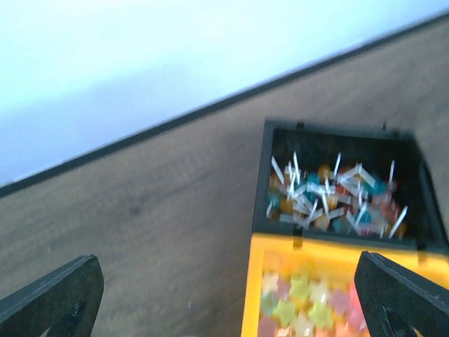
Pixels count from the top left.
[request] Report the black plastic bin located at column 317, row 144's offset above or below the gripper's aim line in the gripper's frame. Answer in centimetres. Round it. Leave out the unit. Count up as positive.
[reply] -2
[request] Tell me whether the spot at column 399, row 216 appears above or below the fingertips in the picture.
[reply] Above
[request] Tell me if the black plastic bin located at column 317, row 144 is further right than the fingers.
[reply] Yes
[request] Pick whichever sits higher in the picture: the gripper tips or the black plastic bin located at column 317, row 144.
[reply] The black plastic bin located at column 317, row 144
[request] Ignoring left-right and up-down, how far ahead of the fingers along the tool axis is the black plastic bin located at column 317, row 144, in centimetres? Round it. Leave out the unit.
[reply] 20
